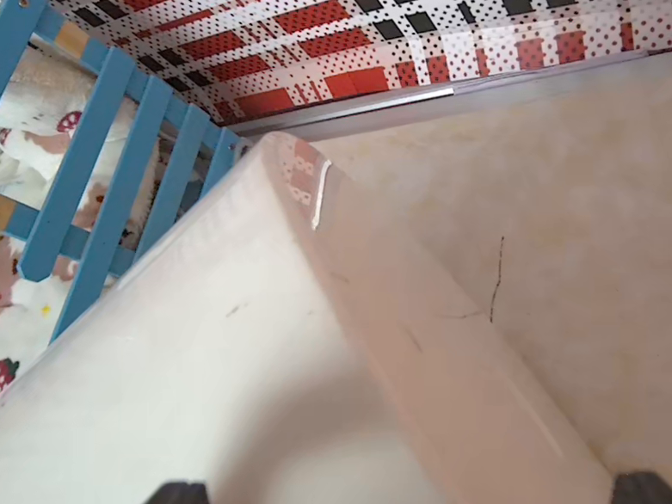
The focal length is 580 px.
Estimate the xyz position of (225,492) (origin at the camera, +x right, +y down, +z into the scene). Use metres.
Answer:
(-0.018, 0.039, 0.109)

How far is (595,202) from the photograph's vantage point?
1.115 ft

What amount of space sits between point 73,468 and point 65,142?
0.43 m

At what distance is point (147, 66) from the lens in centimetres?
59.2

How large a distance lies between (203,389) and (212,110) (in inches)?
21.91

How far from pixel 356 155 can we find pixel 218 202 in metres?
0.33

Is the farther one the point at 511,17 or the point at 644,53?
the point at 511,17

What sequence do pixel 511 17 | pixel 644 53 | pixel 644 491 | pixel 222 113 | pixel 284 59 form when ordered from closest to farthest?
pixel 644 491 < pixel 644 53 < pixel 511 17 < pixel 284 59 < pixel 222 113

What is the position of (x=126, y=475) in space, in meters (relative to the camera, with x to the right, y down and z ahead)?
(-0.040, 0.041, 0.126)

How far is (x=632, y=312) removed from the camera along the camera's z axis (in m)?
0.31

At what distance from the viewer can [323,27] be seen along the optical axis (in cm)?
47.2

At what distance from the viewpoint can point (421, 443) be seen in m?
0.10

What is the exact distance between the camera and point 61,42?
16.80 inches

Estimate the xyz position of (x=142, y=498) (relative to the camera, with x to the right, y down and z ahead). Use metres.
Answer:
(-0.036, 0.043, 0.120)

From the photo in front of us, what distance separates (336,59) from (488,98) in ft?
0.50

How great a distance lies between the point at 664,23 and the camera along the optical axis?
35.7 cm

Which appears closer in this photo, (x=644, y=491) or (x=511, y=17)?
(x=644, y=491)

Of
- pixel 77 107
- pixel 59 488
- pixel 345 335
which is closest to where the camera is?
pixel 345 335

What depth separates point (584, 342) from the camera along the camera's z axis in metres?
0.32

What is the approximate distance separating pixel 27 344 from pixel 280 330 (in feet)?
1.40

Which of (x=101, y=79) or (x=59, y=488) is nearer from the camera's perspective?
(x=59, y=488)

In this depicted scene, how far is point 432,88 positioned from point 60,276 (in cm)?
32.2

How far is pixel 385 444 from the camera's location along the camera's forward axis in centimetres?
9.8
